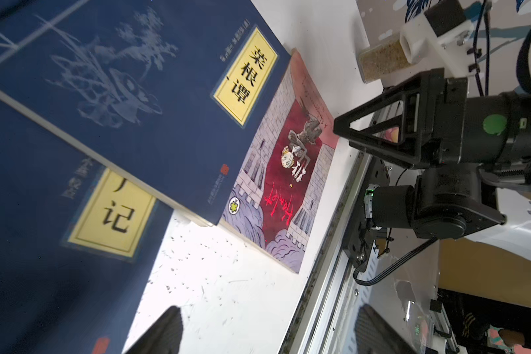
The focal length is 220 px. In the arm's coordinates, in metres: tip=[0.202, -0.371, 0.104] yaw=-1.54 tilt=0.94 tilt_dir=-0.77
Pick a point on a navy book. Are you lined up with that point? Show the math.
Navy book: at (59, 230)
Where the gripper would land if lowered vertically: (178, 276)
Gap right in the picture ≈ -0.067 m
Gap up in the picture ≈ 0.032 m
Picture right, in the arm's axes = (cos(yaw), sin(yaw)) = (cos(-1.54), sin(-1.54)) = (0.031, -1.000)
Picture up, in the arm's axes = (-sin(yaw), cos(yaw)) = (1.000, 0.031)
Move = gap right · picture right + gap up · picture up = -0.067 · (0.031, -1.000) + 0.032 · (1.000, 0.031) = (0.030, 0.068) m
New position = tip + move = (0.202, -0.371) + (0.030, 0.068) = (0.232, -0.303) m
Length of the move = √(0.030² + 0.068²) = 0.074 m
Lined up (within 0.02 m)? 0.074 ≥ 0.02, so no
